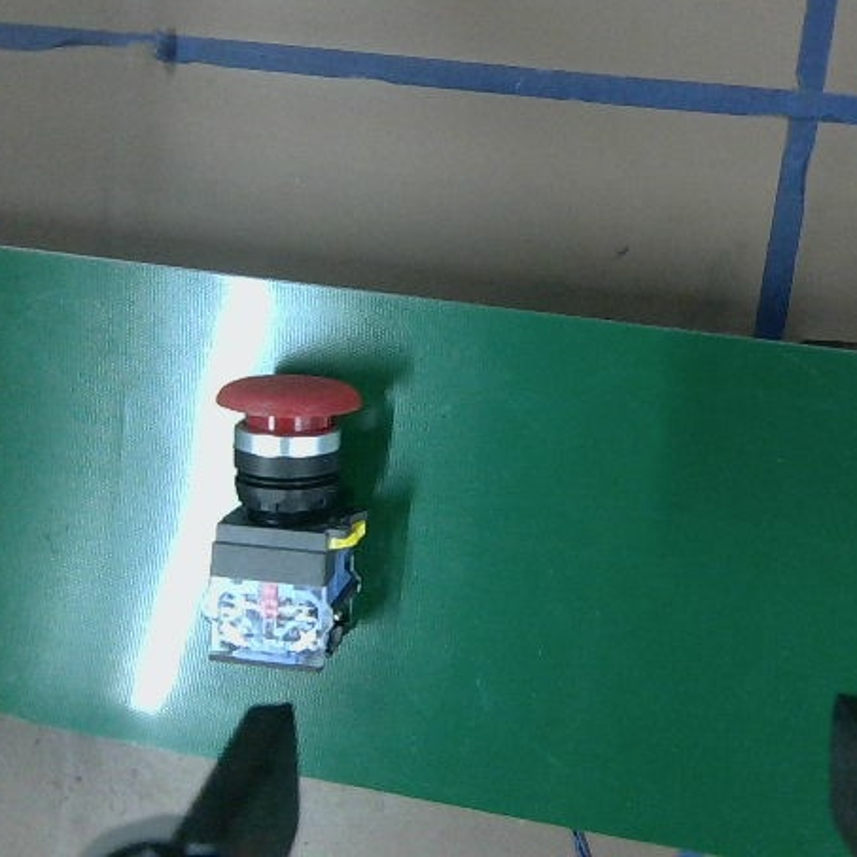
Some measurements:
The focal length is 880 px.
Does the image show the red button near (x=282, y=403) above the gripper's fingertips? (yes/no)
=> Yes.
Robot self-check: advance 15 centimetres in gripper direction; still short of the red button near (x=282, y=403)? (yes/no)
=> No.
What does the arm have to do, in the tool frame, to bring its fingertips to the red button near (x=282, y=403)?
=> Left 6.9 centimetres, then up 4.8 centimetres, then forward 8.5 centimetres.
